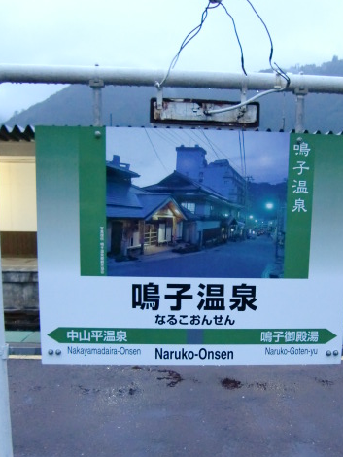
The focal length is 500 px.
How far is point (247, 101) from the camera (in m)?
1.797
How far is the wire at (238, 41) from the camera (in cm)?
179.8
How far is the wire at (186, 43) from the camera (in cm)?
179.1
